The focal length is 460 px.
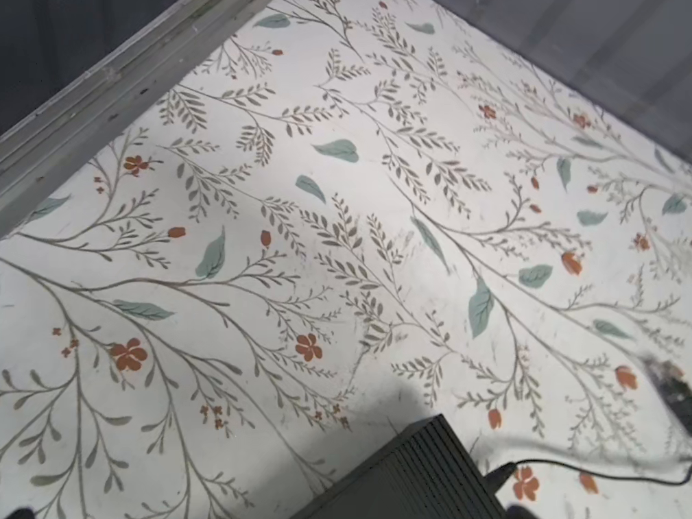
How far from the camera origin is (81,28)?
300 mm

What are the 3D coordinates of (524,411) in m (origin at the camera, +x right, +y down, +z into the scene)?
(0.095, 0.079, 0.276)

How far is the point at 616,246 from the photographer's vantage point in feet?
1.217

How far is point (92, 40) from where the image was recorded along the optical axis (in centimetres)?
31.4

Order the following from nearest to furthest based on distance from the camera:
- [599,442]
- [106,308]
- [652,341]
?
1. [106,308]
2. [599,442]
3. [652,341]

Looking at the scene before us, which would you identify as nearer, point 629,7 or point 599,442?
point 599,442

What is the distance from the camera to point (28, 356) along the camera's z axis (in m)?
0.187

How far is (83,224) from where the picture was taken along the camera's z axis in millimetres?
225

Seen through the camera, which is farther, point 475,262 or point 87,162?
point 475,262

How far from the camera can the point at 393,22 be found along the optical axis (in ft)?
1.330

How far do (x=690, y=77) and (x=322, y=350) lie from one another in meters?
0.412

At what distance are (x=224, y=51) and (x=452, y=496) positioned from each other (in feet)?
0.955

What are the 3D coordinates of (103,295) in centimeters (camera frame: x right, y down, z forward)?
(-12.1, 1.7, 21.3)

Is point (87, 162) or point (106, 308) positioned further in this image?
point (87, 162)

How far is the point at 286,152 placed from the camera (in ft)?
0.978

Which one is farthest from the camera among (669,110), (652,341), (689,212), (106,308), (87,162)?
(669,110)

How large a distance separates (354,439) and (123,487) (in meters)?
0.110

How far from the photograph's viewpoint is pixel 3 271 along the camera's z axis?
19.9 cm

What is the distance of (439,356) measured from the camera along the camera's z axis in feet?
0.889

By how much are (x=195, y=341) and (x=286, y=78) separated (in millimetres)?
195

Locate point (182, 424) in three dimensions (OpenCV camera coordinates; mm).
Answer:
(-76, 71, 202)

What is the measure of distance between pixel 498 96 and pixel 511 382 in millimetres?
230

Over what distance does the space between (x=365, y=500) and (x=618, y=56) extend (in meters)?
0.439
